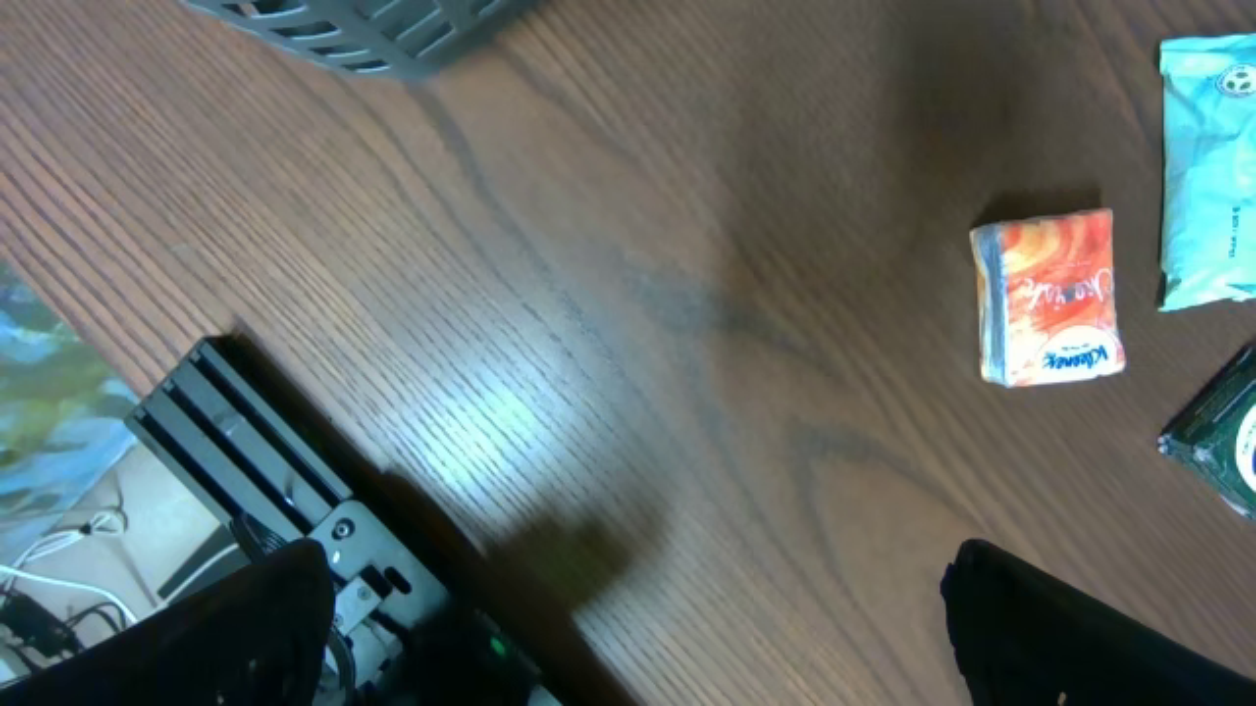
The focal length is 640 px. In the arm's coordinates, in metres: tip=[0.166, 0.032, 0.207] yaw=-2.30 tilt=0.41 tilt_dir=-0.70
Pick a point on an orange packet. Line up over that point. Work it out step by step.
Orange packet: pixel (1045, 255)
Going straight down, the gripper lands at: (637, 399)
Gap right in the picture ≈ 0.173 m
Gap up in the picture ≈ 0.067 m
Picture right, in the arm's axes = (cos(yaw), sin(yaw)) = (cos(-2.30), sin(-2.30)) = (-0.666, -0.746)
Picture up, in the arm's axes = (-sin(yaw), cos(yaw)) = (0.746, -0.666)
Move = gap right × picture right + gap up × picture up = 0.173 × (-0.666, -0.746) + 0.067 × (0.746, -0.666) = (-0.065, -0.174) m
New position = tip + move = (0.166, 0.032) + (-0.065, -0.174) = (0.101, -0.142) m
Distance to move = √((-0.065)² + (-0.174)²) = 0.186 m
Lined up before moving (within 0.02 m)? 0.186 ≥ 0.02, so no
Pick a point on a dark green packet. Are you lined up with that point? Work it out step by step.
Dark green packet: pixel (1209, 432)
Going straight down, the gripper lands at: (637, 399)
Gap right in the picture ≈ 0.261 m
Gap up in the picture ≈ -0.010 m
Picture right, in the arm's axes = (cos(yaw), sin(yaw)) = (cos(-2.30), sin(-2.30)) = (-0.666, -0.746)
Picture up, in the arm's axes = (-sin(yaw), cos(yaw)) = (0.746, -0.666)
Move = gap right × picture right + gap up × picture up = 0.261 × (-0.666, -0.746) + (-0.010) × (0.746, -0.666) = (-0.181, -0.188) m
New position = tip + move = (0.166, 0.032) + (-0.181, -0.188) = (-0.015, -0.156) m
Distance to move = √((-0.181)² + (-0.188)²) = 0.261 m
Lined up (within 0.02 m)? 0.261 ≥ 0.02, so no
